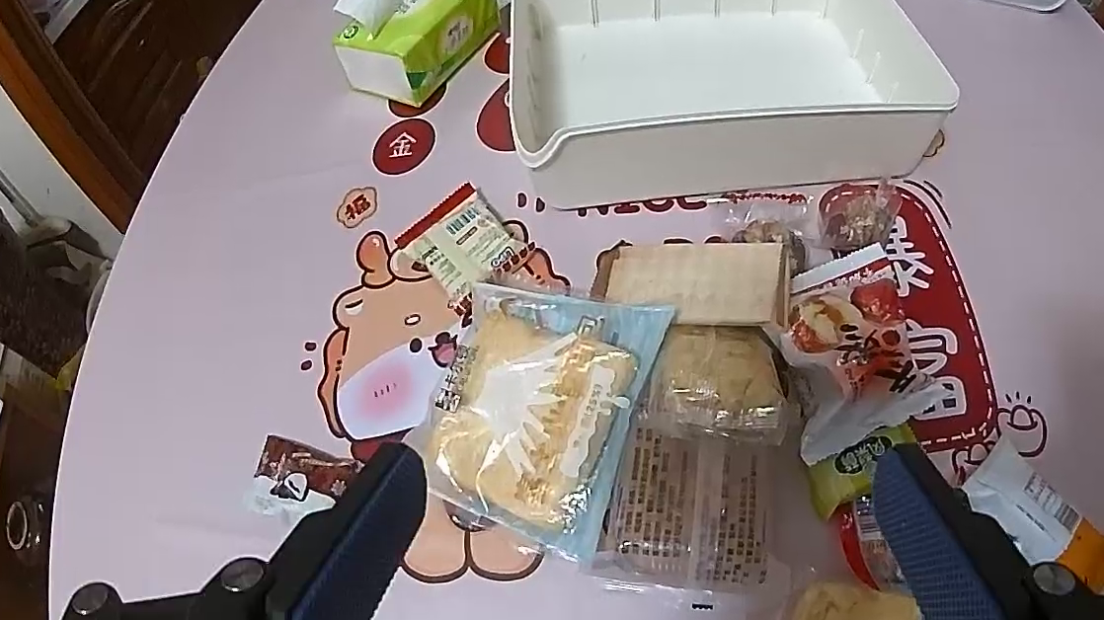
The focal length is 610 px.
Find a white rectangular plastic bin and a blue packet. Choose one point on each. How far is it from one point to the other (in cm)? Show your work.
White rectangular plastic bin: at (694, 64), depth ≈ 50.9 cm
Blue packet: at (524, 434), depth ≈ 31.2 cm
Offset across the image ≈ 29.4 cm
Depth offset = 50.9 − 31.2 = 19.7 cm
Distance = √(offset across the image² + depth offset²) = √(29.4² + 19.7²) = 35.4 cm
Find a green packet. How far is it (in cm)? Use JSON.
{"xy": [441, 20], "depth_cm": 46.0}
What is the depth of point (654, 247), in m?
0.380
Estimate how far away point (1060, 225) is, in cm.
42.1
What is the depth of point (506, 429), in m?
0.312
